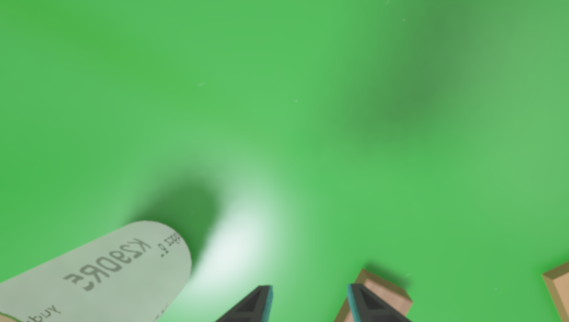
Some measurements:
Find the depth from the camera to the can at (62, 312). 119 millimeters from the camera.
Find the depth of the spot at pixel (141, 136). 222 millimeters from the camera.
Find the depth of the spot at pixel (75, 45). 221 millimeters from the camera.
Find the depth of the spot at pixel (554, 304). 210 millimeters from the camera.
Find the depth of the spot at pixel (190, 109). 219 millimeters from the camera.
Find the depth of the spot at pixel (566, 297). 199 millimeters from the camera.
